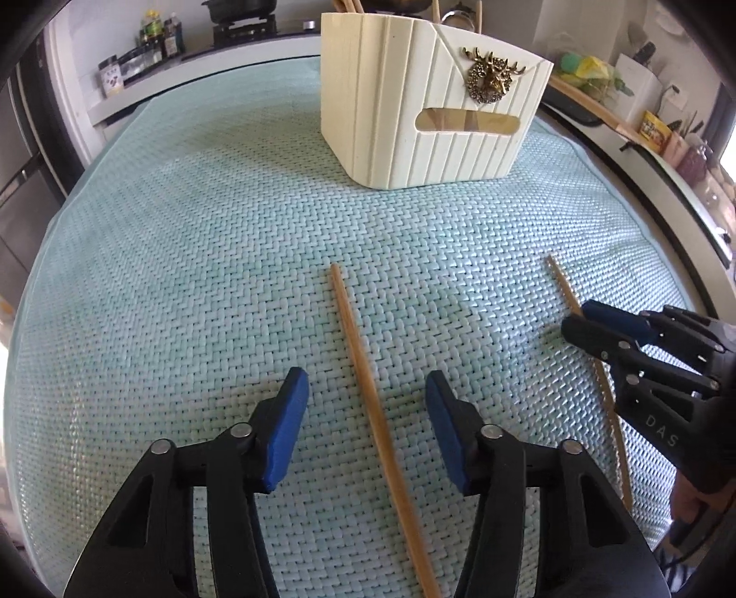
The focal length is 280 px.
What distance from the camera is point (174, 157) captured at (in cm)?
22.0

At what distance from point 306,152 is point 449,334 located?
0.194 m

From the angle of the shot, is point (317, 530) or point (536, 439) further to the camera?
point (536, 439)

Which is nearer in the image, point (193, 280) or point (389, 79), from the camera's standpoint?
point (389, 79)

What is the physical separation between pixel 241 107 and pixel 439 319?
1.198 feet

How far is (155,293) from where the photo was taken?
0.142 meters

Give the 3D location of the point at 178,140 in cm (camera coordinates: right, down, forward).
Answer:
(-22.3, -19.6, 24.1)

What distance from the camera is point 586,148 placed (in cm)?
34.2

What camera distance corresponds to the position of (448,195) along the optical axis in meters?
0.197

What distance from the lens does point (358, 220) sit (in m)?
0.180

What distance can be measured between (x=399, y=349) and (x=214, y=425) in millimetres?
96

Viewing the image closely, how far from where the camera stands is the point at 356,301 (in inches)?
5.81

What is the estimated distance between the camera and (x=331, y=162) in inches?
8.39

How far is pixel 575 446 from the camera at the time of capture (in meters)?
0.060

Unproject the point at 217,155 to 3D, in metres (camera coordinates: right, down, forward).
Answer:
(-0.140, -0.142, 0.217)

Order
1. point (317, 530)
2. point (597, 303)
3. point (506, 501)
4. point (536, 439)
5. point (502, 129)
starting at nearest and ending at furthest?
1. point (506, 501)
2. point (317, 530)
3. point (536, 439)
4. point (597, 303)
5. point (502, 129)

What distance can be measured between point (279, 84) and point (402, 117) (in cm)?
34.5
